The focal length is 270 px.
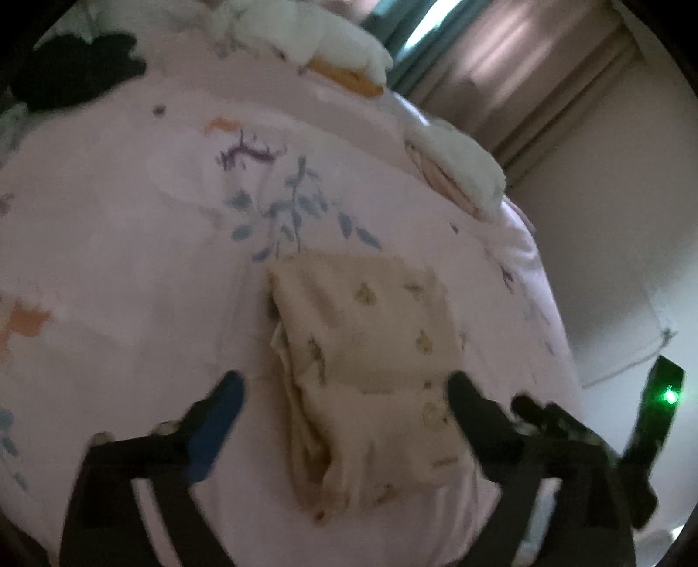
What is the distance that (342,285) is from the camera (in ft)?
0.721

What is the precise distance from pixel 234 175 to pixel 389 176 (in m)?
0.297

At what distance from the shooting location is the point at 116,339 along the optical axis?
126 mm

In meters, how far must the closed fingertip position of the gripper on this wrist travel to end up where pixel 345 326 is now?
0.059

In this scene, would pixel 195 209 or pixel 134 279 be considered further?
pixel 195 209

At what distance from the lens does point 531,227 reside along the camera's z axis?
0.815 metres

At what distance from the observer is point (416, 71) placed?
87.8cm

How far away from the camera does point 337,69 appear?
49.5cm

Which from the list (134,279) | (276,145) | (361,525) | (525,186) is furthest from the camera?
(525,186)

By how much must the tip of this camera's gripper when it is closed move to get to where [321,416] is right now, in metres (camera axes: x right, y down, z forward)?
(-0.014, 0.034, 0.015)

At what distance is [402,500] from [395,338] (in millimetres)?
133

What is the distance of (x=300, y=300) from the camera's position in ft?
0.626

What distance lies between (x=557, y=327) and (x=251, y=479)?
82.7 cm

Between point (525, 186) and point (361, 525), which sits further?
point (525, 186)

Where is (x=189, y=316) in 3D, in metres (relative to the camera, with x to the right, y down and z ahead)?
(-0.110, 0.013, 0.166)

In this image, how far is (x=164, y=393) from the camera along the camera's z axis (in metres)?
0.130

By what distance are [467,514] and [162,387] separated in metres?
0.277

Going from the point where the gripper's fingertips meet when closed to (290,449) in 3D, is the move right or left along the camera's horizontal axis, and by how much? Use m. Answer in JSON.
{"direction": "left", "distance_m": 0.036}

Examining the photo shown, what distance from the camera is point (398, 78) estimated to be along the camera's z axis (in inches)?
36.24

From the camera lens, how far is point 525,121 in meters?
1.002

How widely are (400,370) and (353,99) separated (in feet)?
1.967

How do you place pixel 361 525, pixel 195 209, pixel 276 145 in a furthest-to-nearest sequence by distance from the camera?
pixel 276 145 → pixel 195 209 → pixel 361 525

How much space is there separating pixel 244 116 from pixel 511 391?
59.5cm

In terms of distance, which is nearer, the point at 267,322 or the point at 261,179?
the point at 267,322

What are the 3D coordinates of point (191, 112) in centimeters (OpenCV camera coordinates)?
(-23.9, -28.7, 28.9)

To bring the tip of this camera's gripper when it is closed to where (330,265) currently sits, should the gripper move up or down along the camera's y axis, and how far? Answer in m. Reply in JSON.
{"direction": "up", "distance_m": 0.064}

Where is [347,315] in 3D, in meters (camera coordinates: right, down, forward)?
(0.001, 0.013, 0.196)
